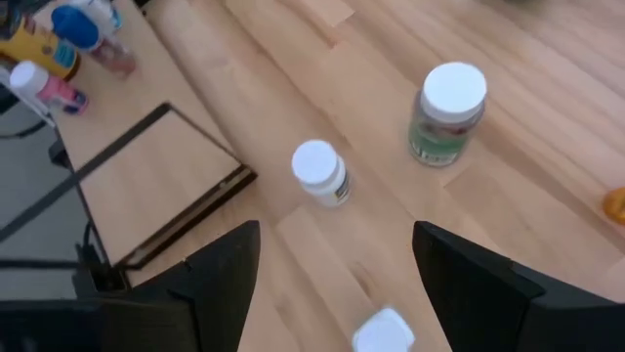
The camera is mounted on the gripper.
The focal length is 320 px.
Wiping the photo from its right edge toward its left edge, which gets reached sooner, the small white-capped bottle near (319, 171) or the cap near (454, 84)?
the cap
If the left and right halves of the photo were swapped, would the cap near (454, 84) end up in the right half?
no
